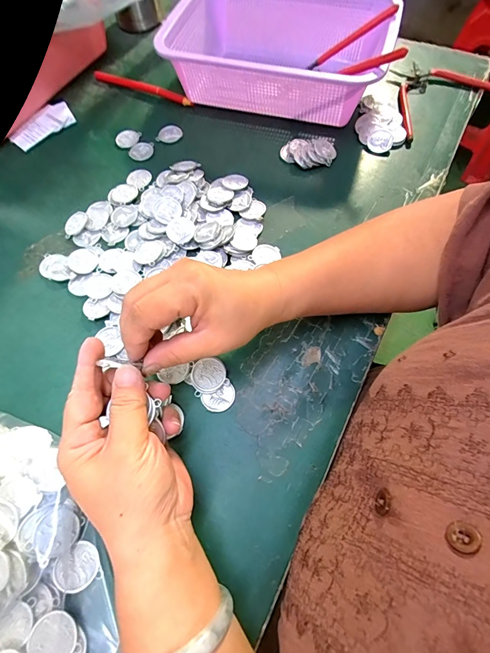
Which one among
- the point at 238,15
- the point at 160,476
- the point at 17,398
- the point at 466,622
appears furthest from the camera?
the point at 238,15

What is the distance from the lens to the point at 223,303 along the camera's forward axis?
0.717 feet

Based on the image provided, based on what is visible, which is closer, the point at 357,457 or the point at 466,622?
the point at 466,622

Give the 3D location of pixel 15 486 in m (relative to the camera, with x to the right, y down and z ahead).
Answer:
(-0.164, 0.115, 0.238)

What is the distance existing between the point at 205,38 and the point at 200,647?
2.071ft

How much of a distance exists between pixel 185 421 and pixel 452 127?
0.464m

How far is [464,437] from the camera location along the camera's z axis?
0.166 m

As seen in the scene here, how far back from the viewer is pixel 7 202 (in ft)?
1.311

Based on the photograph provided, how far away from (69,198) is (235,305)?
0.962 ft

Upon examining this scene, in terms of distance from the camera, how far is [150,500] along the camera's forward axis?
0.603 feet

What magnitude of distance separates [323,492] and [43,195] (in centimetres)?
43.6

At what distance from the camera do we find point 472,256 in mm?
247

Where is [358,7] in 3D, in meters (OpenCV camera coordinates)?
(0.142, -0.401, 0.419)

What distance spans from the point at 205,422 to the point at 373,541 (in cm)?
15.2

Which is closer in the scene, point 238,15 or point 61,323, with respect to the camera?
point 61,323

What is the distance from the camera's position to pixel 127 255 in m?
0.348

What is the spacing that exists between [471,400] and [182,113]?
0.461 m

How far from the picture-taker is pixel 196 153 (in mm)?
415

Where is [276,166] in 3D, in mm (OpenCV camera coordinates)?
(38, -191, 399)

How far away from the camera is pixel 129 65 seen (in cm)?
48.8

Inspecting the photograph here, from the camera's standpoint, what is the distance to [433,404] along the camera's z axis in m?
0.186

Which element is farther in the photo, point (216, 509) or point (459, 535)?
point (216, 509)

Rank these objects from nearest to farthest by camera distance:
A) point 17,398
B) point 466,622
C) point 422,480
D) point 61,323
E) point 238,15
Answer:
point 466,622, point 422,480, point 17,398, point 61,323, point 238,15
